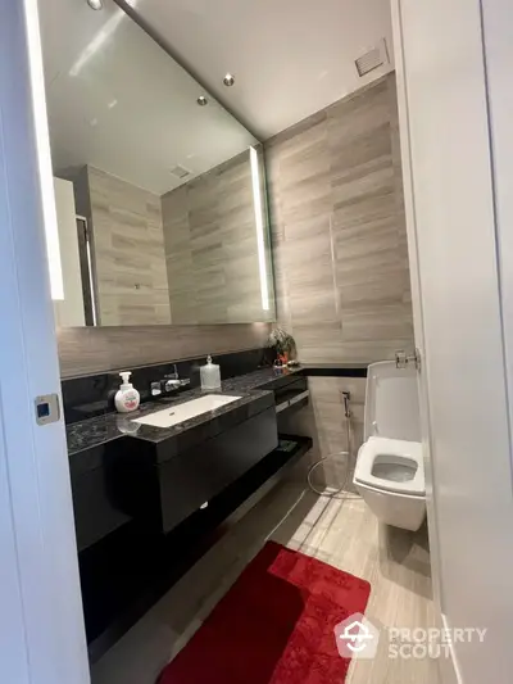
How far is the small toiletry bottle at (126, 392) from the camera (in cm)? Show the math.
Endpoints: (127, 371), (127, 413)
Real size ≈ 18.8 cm
Size in the image = 413 - 371 = 42 px
Focal length ≈ 310 px
Distance = focal length · real size / size in the image = 310 · 18.8 / 42 = 138.8 cm
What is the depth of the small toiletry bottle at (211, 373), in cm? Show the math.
Endpoints: (209, 354), (211, 390)
Real size ≈ 21.2 cm
Size in the image = √((211 - 209)² + (390 - 354)²) = 36 px
Distance = focal length · real size / size in the image = 310 · 21.2 / 36 = 182.6 cm
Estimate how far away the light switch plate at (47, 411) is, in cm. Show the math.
Endpoints: (47, 394), (47, 424)
Real size ≈ 6.1 cm
Size in the image = 424 - 394 = 30 px
Distance = focal length · real size / size in the image = 310 · 6.1 / 30 = 63.0 cm
